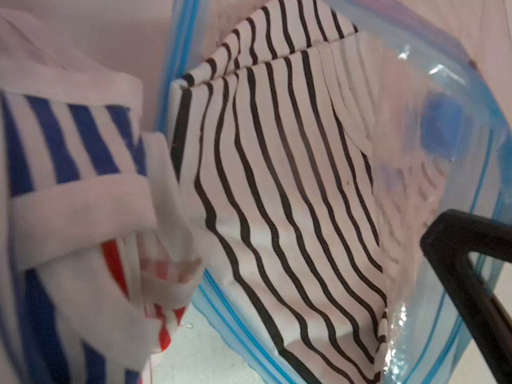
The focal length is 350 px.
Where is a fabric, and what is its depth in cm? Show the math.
Location: (275, 107)
Edges: (269, 2), (284, 361)
Apparent size = sqrt((284 - 269)^2 + (361 - 2)^2) = 359 px
Physical size ≈ 19.4 cm
Depth = focal length * physical size / apparent size = 350 * 19.4 / 359 = 18.9 cm
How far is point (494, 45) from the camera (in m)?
0.387
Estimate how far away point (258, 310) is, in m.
0.188
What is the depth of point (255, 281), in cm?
18.8
